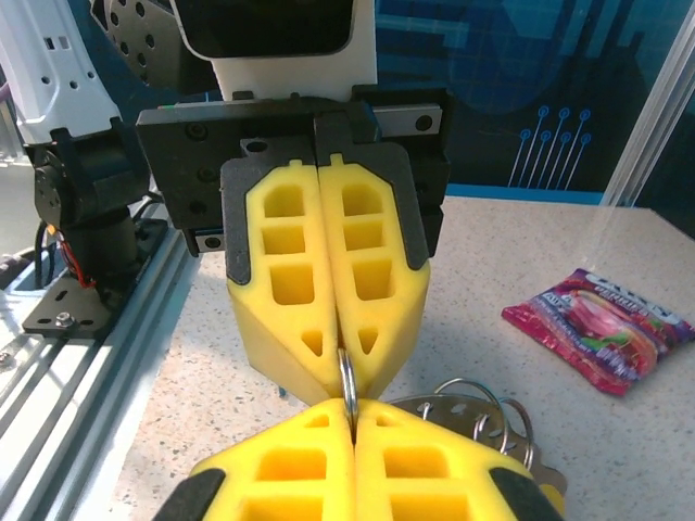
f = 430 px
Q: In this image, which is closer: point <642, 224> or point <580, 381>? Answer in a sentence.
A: I'd say point <580, 381>.
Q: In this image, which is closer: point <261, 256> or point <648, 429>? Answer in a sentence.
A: I'd say point <261, 256>.
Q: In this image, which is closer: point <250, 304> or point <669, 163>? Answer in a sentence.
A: I'd say point <250, 304>.
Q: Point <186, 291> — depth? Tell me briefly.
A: 43.4 cm, roughly.
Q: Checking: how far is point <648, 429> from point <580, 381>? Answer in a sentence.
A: It comes to 5.9 cm.
